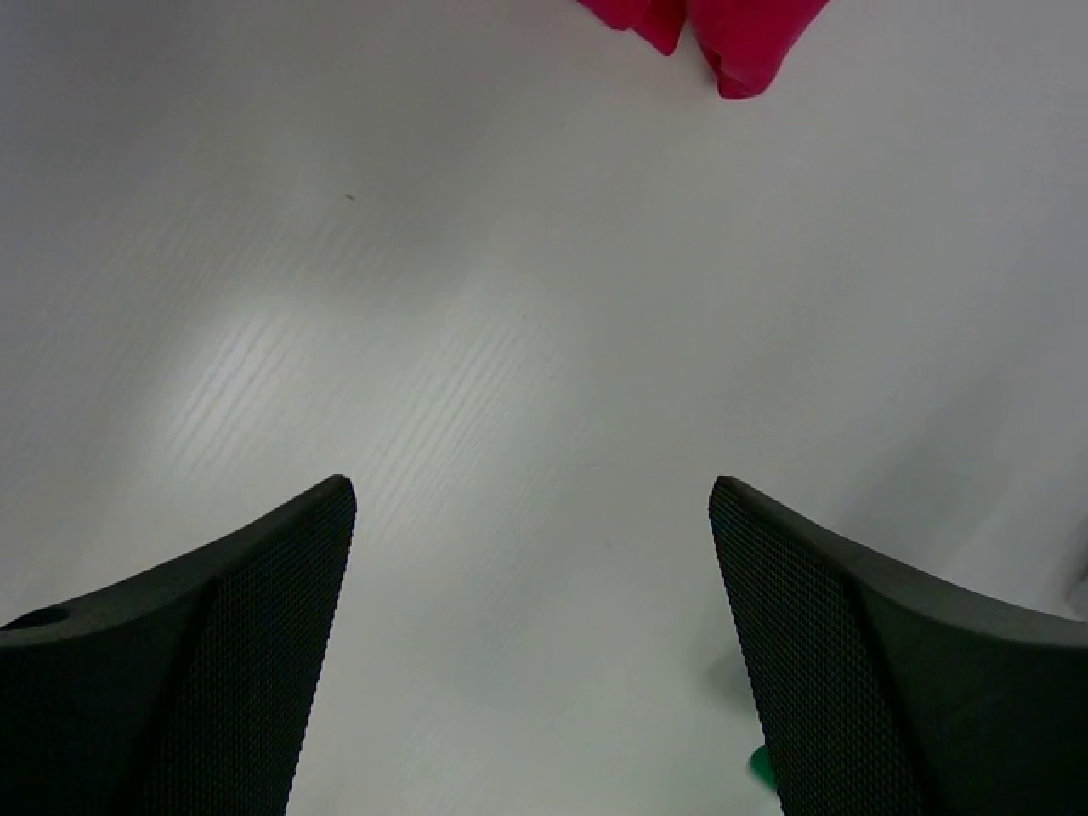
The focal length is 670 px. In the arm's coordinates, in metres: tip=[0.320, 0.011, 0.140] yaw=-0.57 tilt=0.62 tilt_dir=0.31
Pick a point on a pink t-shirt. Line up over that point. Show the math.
Pink t-shirt: at (748, 34)
Where the gripper would land: (395, 335)
Gap right in the image ≈ 0.112 m
Gap up in the image ≈ 0.103 m
Image right, in the arm's axes = (cos(yaw), sin(yaw)) = (cos(-0.57), sin(-0.57)) = (0.842, -0.540)
Image up, in the arm's axes = (-sin(yaw), cos(yaw)) = (0.540, 0.842)
Move = gap right × image right + gap up × image up = 0.112 × (0.842, -0.540) + 0.103 × (0.540, 0.842) = (0.150, 0.026) m
Target = tip + move = (0.320, 0.011) + (0.150, 0.026) = (0.470, 0.037) m
Length of the move = √(0.150² + 0.026²) = 0.152 m
Lined up to begin with (within 0.02 m)? 0.152 ≥ 0.02, so no
